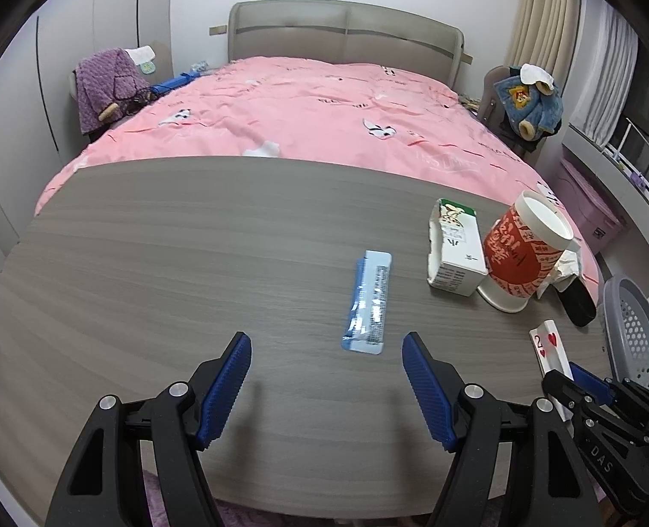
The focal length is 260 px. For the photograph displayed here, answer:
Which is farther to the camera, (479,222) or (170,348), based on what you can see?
(479,222)

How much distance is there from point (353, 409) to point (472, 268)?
0.120m

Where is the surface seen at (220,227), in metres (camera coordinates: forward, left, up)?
(0.205, 0.085, 0.030)

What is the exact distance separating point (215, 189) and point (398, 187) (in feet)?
0.611

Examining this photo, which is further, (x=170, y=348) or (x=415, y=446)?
(x=170, y=348)

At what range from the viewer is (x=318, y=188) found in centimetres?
24.8

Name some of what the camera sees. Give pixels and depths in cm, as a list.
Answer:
- sachet (368, 303): 16.6 cm

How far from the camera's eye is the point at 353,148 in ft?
1.458

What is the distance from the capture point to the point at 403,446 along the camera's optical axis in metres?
0.113

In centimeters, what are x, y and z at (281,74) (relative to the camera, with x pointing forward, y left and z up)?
(108.6, 22.2, 97.8)

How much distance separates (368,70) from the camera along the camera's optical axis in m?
1.416

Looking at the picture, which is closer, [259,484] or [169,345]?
[259,484]

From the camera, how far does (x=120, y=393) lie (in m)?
0.111

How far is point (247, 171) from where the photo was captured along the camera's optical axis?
0.860 ft

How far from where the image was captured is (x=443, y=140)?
1.621 feet

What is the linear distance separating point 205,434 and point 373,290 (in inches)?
5.36

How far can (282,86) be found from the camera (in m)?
0.840

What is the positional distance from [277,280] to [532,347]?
8.18 inches
